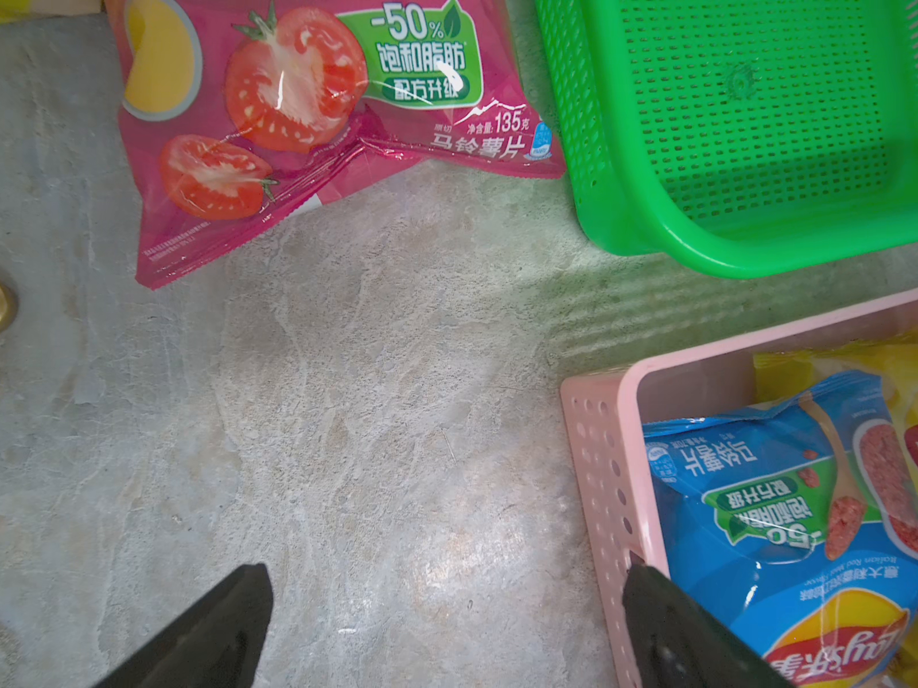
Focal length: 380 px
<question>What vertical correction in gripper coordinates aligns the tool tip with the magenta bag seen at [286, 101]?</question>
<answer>4 inches up</answer>
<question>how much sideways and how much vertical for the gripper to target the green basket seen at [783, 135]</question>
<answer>10 inches right, 4 inches up</answer>
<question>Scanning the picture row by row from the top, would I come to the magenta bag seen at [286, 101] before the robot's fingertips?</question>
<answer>yes</answer>
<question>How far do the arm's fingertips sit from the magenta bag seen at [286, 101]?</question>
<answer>6 inches</answer>
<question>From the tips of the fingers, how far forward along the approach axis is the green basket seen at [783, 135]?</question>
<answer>11 inches</answer>
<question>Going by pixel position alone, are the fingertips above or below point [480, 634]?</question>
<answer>above</answer>
